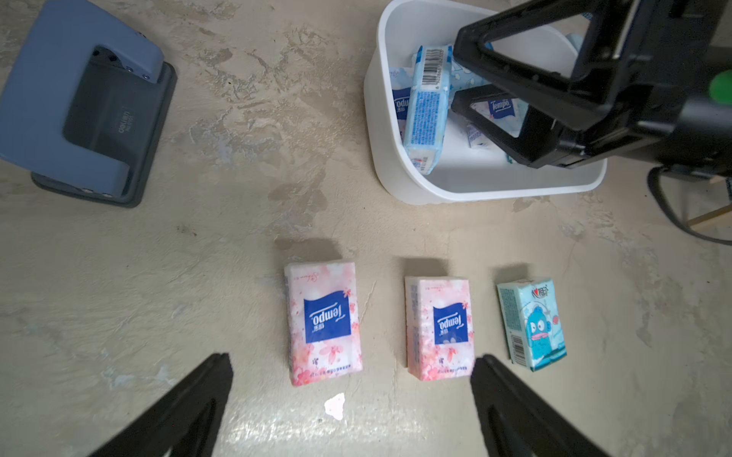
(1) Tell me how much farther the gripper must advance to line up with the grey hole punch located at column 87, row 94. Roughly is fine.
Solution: 12 cm
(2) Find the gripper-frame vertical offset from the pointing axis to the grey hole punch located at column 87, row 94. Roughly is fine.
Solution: up by 8 cm
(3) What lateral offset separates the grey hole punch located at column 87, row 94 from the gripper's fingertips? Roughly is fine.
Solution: left by 17 cm
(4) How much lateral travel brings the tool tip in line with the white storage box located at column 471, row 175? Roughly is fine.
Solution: right by 13 cm
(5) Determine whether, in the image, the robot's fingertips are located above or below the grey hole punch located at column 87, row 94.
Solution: below
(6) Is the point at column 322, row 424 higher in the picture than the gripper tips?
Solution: no
